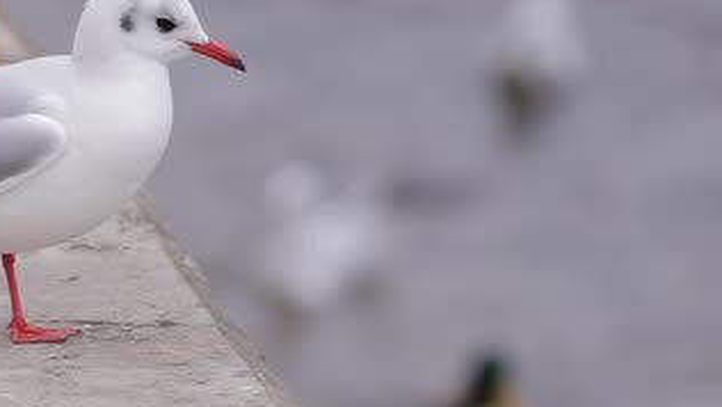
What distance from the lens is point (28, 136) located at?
10.7 metres

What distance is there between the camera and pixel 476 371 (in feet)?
76.0

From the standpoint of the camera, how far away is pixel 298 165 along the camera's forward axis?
1094 inches

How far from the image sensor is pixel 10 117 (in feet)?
35.6

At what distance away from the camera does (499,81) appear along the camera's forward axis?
30038 millimetres

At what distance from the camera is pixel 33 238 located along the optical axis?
11.0 meters
